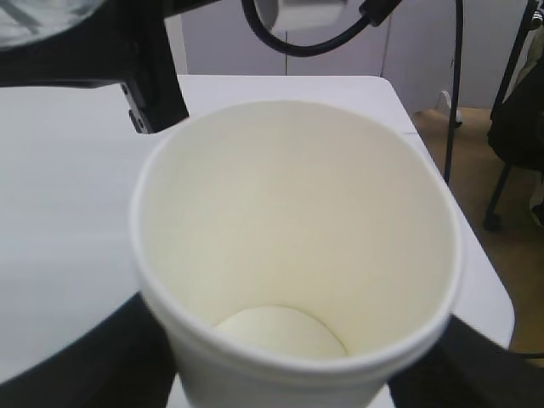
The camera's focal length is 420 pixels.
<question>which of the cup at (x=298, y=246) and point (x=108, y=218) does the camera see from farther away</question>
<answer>point (x=108, y=218)</answer>
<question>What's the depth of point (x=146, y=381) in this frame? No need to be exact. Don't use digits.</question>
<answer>ninety-one millimetres</answer>
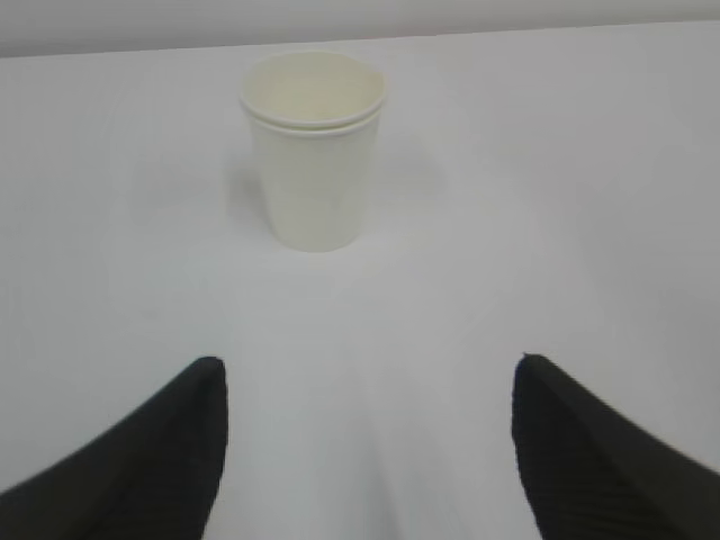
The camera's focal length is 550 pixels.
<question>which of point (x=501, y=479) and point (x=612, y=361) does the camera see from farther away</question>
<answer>point (x=612, y=361)</answer>
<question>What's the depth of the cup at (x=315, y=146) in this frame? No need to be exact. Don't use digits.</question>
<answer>two hundred fifty millimetres</answer>
